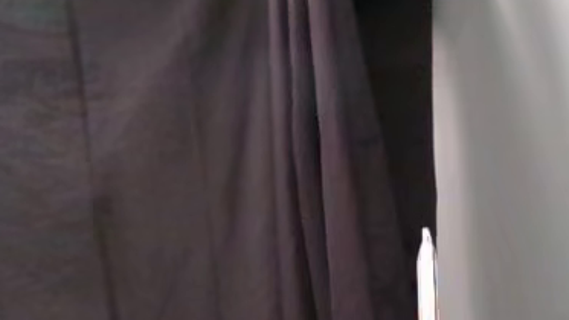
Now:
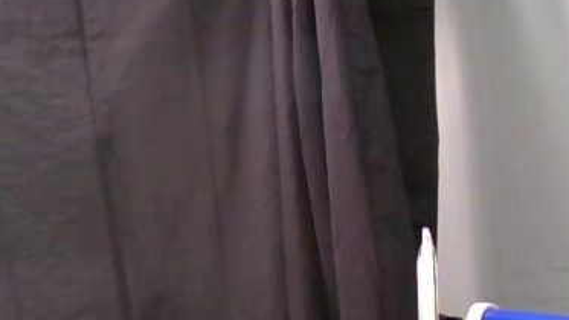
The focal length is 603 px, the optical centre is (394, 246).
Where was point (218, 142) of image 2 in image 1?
[216, 202]
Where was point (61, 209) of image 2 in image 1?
[57, 270]
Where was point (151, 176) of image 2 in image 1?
[148, 236]
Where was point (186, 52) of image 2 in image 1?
[185, 113]
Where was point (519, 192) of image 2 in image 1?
[517, 254]
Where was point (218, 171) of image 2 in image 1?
[216, 231]
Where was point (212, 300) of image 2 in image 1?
out of view
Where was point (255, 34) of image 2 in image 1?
[254, 94]
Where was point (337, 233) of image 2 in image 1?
[336, 303]
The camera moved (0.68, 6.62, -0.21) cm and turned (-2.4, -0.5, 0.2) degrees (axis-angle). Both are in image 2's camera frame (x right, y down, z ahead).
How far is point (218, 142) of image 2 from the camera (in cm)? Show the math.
In image 1: (216, 202)
Lens distortion: small
Corrected for the turn = (216, 202) rotated by (2.4, 0.5, -0.2) degrees = (221, 177)
Disparity in y = 177 - 142 = 35 px
Pixels from centre = 177 - 246 = -69 px
Depth = (focal length * move down - pixels from centre * move ahead) / disparity = (603 * 6.62 - (-69) * (-0.21)) / 35 = (3991.86 - 14.49) / 35 = 3977.37 / 35 = 113.6 cm
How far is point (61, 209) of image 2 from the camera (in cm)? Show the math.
In image 1: (57, 270)
Lens distortion: small
Corrected for the turn = (57, 270) rotated by (2.4, 0.5, -0.2) degrees = (64, 246)
Disparity in y = 246 - 209 = 37 px
Pixels from centre = 246 - 246 = 0 px
Depth = (focal length * move down - pixels from centre * move ahead) / disparity = (603 * 6.62 - 0 * (-0.21)) / 37 = (3991.86 - 0) / 37 = 3991.86 / 37 = 107.9 cm
